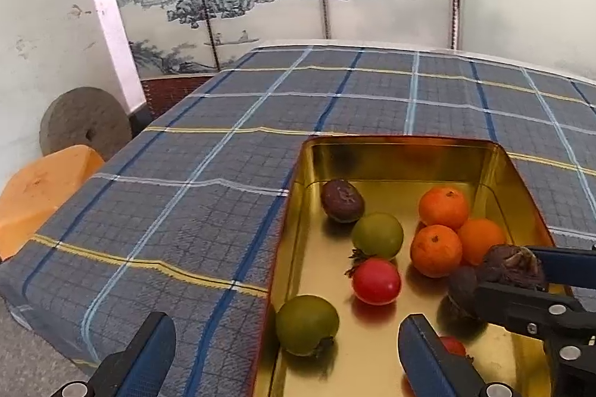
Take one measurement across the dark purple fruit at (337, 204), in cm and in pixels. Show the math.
Physical size ≈ 3.2 cm
Endpoints: (327, 215), (355, 187)
Size in the image = √((355 - 327)² + (215 - 187)²) = 40 px
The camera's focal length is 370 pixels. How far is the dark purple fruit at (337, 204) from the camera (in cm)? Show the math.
Depth = focal length × physical size / size in the image = 370 × 3.2 / 40 = 29.6 cm
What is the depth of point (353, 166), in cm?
31.5
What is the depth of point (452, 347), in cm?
17.3
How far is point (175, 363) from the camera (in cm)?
21.7
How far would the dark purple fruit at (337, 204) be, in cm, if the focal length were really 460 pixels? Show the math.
Depth = focal length × physical size / size in the image = 460 × 3.2 / 40 = 36.8 cm
